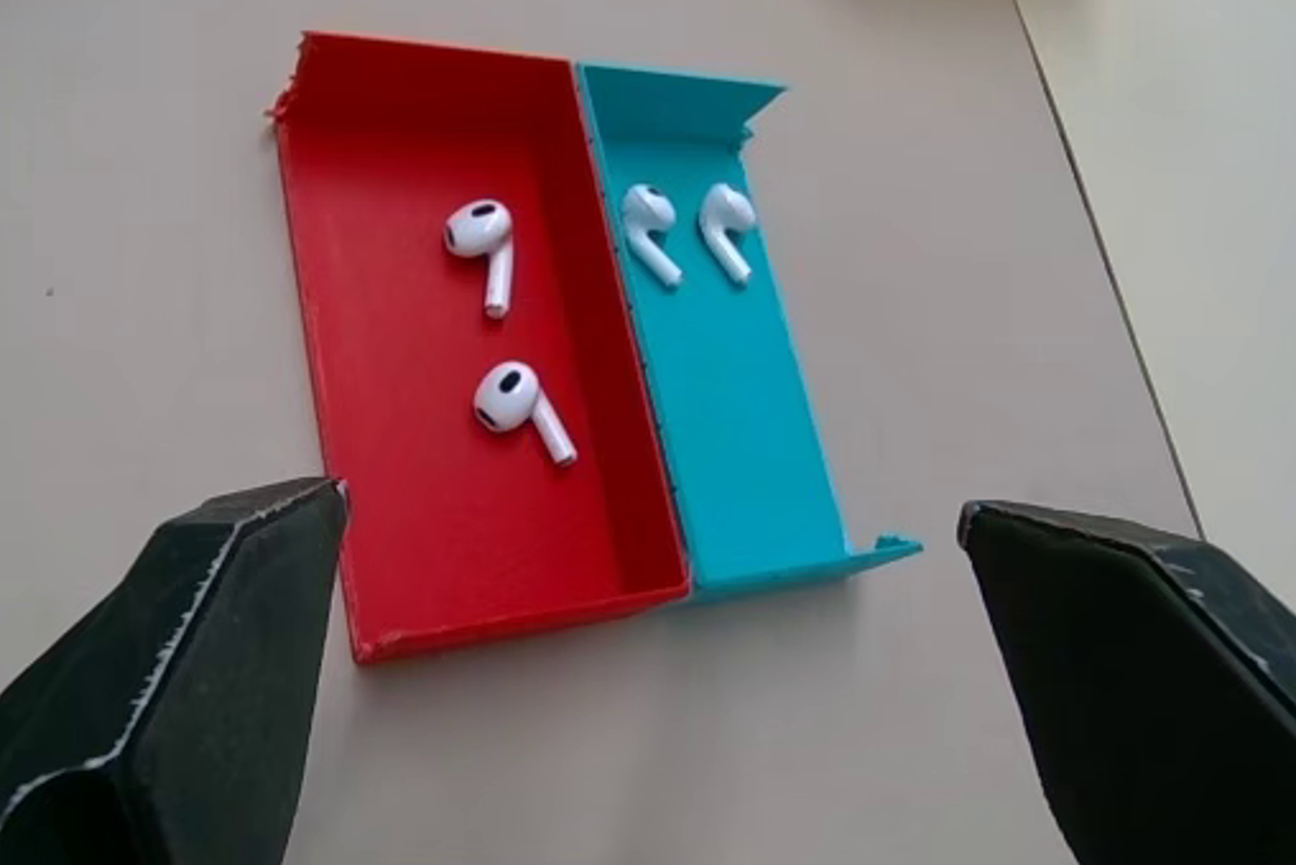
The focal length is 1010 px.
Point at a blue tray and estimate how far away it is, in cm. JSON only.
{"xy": [761, 516], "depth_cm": 28.0}
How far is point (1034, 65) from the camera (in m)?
0.420
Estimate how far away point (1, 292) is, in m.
0.223
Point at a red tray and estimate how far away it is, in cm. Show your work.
Pixel: (478, 542)
Edges: (310, 354), (621, 295)
Span in pixels = √((621 − 310)² + (354 − 295)²) = 317 px
Physical span ≈ 7.8 cm
Depth = focal length × physical span ÷ span in pixels = 1010 × 7.8 ÷ 317 = 24.9 cm
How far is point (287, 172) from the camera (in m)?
0.254
